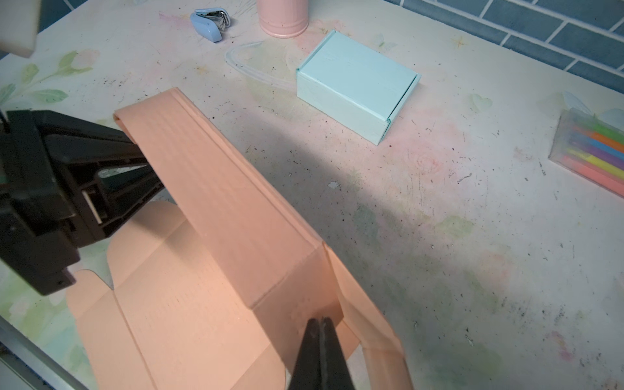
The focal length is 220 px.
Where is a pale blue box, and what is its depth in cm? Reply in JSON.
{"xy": [352, 82], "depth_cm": 31.2}
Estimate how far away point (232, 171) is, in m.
0.113
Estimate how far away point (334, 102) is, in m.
0.318
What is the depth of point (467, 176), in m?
0.317
